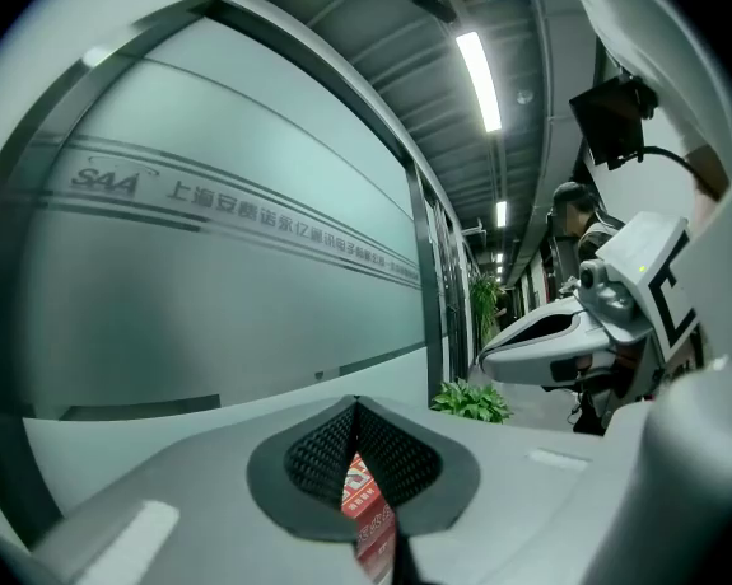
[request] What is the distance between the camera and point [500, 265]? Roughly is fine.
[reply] About 4.5 meters.
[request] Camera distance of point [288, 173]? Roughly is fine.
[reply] Maybe 0.6 meters.
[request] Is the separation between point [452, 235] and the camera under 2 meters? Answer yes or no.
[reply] No
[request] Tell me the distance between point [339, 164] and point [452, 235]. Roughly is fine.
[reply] It's about 2.4 meters.
